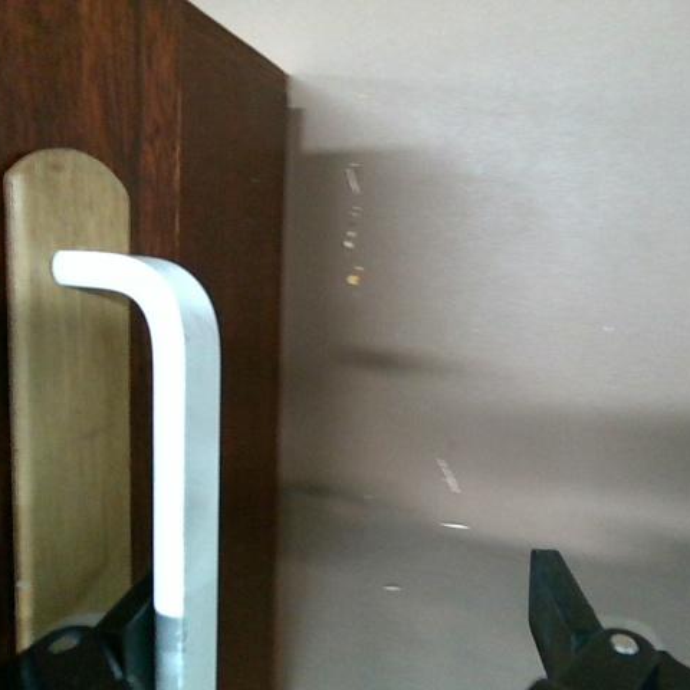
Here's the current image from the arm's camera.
Q1. Is the gripper to the left of the white bar handle seen at (176, 305) in the image? (Y/N)
A1. N

